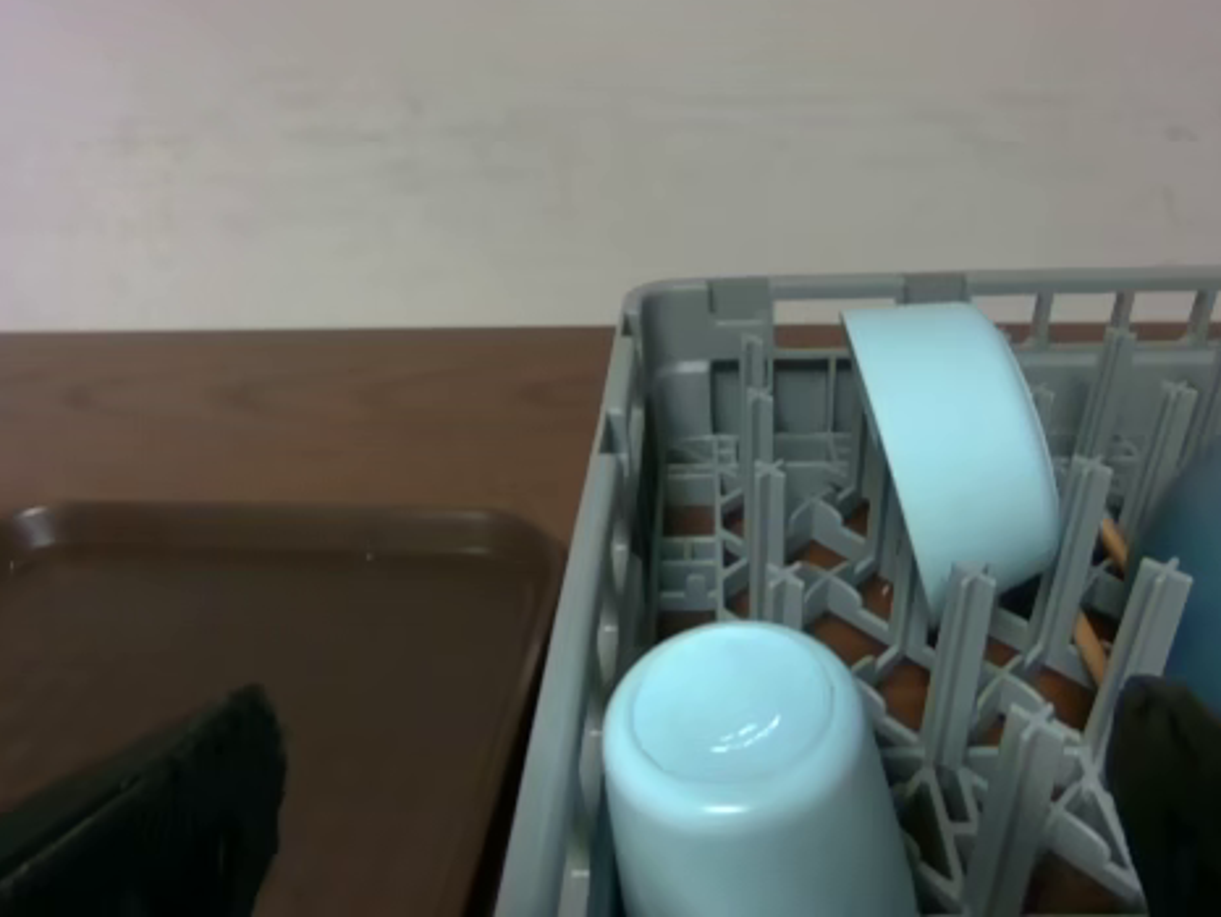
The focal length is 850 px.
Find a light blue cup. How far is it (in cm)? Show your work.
Location: (750, 803)
Edge pixels: (606, 770), (881, 770)
Span in the image = 881 - 606 = 275 px
Physical span ~ 5.6 cm
Depth = focal length * physical span / span in the image = 850 * 5.6 / 275 = 17.3 cm
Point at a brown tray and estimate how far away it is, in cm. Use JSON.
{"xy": [93, 614], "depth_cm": 36.5}
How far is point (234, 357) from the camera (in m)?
0.598
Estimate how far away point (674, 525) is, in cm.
39.7
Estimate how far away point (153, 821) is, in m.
0.073
